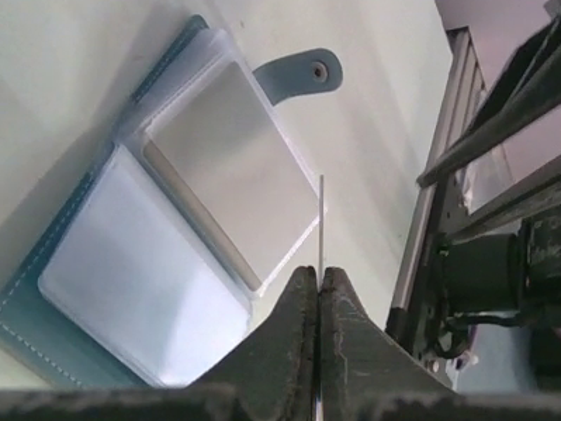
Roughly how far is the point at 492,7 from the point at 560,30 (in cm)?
47.9

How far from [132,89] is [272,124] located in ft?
0.20

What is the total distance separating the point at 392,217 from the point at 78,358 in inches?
11.32

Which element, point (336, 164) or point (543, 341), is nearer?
point (336, 164)

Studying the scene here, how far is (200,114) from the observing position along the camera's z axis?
23.4 centimetres

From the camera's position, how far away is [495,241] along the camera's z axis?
0.46m

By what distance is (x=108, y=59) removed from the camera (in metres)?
0.23

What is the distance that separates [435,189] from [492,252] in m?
0.09

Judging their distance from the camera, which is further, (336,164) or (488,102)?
(336,164)

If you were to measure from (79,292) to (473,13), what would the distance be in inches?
23.41

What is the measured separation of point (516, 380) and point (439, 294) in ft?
1.06

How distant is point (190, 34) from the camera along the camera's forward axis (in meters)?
0.26

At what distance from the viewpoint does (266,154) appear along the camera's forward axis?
0.864ft

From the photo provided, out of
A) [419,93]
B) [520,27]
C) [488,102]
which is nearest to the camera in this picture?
[488,102]

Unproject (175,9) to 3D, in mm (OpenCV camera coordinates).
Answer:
(-44, -86, 260)

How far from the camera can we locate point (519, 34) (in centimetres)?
65.8

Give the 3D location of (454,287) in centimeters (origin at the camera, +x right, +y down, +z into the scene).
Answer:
(13.8, 6.1, 46.6)

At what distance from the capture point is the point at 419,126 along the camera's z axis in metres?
0.51

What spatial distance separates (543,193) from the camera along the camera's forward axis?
199 millimetres

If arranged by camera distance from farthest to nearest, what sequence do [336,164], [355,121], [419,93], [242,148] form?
[419,93], [355,121], [336,164], [242,148]

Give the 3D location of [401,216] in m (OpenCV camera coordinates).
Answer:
(0.093, 0.004, 0.456)

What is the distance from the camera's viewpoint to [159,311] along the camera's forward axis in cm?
21.9
